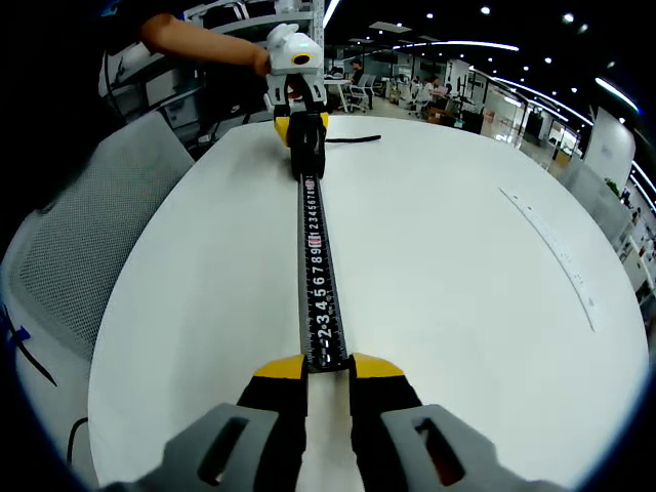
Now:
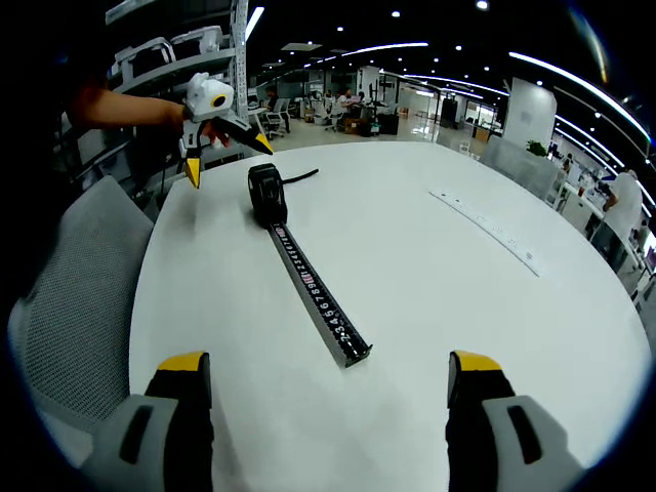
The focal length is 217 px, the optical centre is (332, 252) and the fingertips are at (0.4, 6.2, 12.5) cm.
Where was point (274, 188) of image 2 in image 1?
[310, 133]
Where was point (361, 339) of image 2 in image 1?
[343, 343]
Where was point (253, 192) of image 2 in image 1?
[289, 134]
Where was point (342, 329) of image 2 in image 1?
[327, 320]
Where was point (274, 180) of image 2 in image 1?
[314, 126]
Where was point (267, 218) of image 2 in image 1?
[299, 167]
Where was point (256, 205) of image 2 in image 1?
[293, 152]
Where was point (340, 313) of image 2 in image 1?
[334, 297]
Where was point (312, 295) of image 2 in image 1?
[309, 263]
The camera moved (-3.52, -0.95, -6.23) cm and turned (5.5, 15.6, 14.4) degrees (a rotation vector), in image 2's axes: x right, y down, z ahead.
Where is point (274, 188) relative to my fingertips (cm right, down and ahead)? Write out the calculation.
Match in image 1: (310, 133)
Lens distortion: large, but it has little effect on this depth
Corrected for the turn = (310, 133) rotated by (-5.5, -15.6, -14.4) degrees = (222, 167)
Shift in x = 222 - 274 = -52 px
Pixels from centre = 222 - 332 = -110 px
Depth = (focal length * move right - pixels from centre * move ahead) / shift = (217 * (-3.52) - (-110) * (-6.23)) / (-52) = (-763.84 - 685.3) / (-52) = -1449.14 / (-52) = 27.9 cm
Right of the camera ≈ -7.9 cm
Down from the camera ≈ -8.8 cm
From the fingertips = (right, down, depth) - fingertips = (-7.9, -8.8, 27.9) - (0.4, 6.2, 12.5) = (-8.3, -15.0, 15.4) cm
Between the fingers? no
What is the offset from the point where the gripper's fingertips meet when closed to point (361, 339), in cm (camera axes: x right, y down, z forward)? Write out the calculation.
Match in image 1: (343, 343)
Lens distortion: small
Corrected for the turn = (343, 343) rotated by (-5.5, -15.6, -14.4) degrees = (310, 371)
Shift in x = 310 - 361 = -51 px
Pixels from centre = 310 - 332 = -22 px
Depth = (focal length * move right - pixels from centre * move ahead) / shift = (217 * (-3.52) - (-22) * (-6.23)) / (-51) = (-763.84 - 137.06) / (-51) = -900.9 / (-51) = 17.7 cm
Right of the camera ≈ 2.5 cm
Down from the camera ≈ 7.5 cm
From the fingertips = (right, down, depth) - fingertips = (2.5, 7.5, 17.7) - (0.4, 6.2, 12.5) = (2.1, 1.3, 5.2) cm
Between the fingers? no
